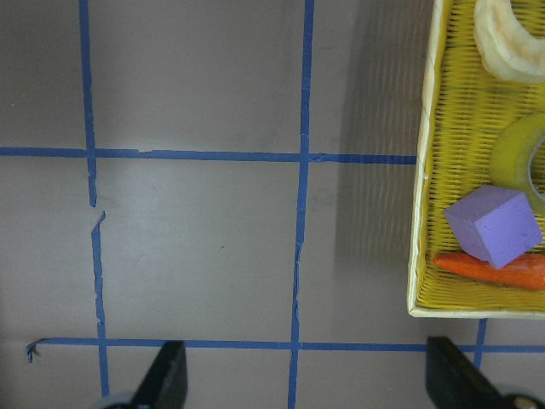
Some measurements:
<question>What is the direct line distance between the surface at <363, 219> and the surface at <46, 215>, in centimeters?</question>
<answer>I get 37.8cm.</answer>
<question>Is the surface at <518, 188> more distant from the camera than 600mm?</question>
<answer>No</answer>
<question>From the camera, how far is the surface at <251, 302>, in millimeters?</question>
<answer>It's about 494mm away.</answer>
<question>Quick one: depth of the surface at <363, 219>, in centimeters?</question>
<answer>Somewhere near 47.3cm.</answer>
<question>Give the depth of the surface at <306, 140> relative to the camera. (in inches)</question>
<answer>The surface at <306, 140> sits about 17.9in away.</answer>
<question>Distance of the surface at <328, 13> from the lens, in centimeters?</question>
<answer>Close to 42.7cm.</answer>
